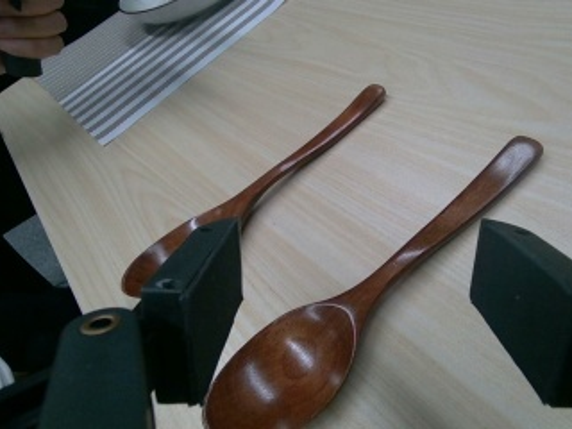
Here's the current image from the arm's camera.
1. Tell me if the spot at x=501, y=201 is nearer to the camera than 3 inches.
no
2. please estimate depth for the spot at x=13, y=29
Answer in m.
I'd estimate 0.300 metres.
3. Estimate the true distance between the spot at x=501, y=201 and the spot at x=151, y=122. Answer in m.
Close to 0.278 metres.
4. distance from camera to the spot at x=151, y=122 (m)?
About 0.336 metres.
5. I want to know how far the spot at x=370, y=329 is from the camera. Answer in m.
Somewhere near 0.156 metres.
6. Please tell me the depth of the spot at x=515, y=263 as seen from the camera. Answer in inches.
Maybe 3.1 inches.
